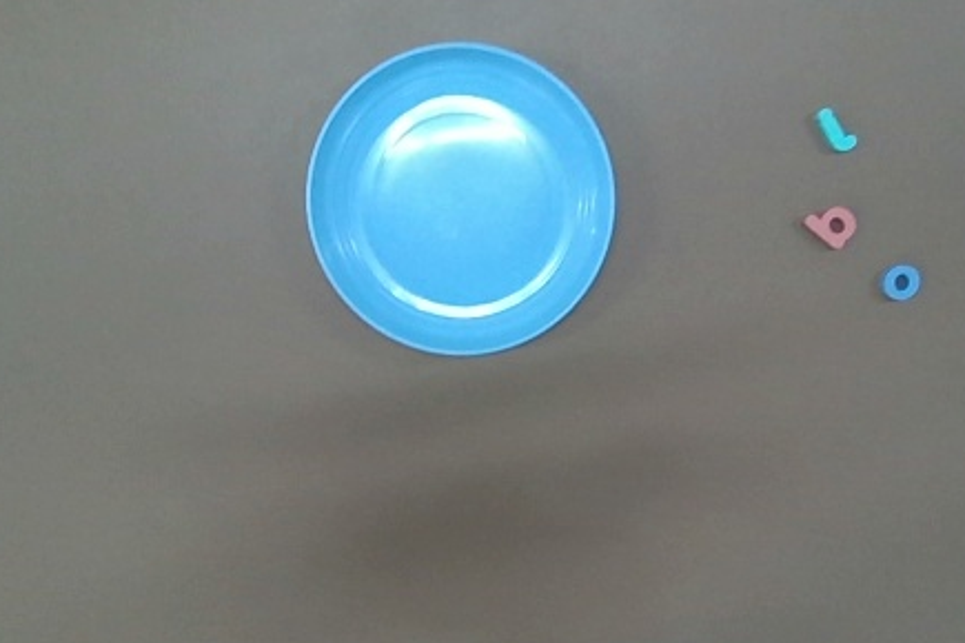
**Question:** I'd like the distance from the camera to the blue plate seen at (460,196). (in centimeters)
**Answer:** 57.0 cm.

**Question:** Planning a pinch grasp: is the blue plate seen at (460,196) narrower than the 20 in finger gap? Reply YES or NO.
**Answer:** YES.

